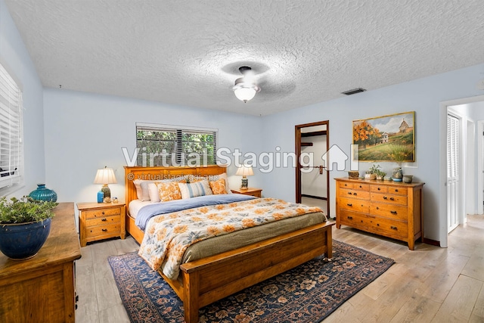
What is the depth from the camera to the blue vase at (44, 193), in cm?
246.1
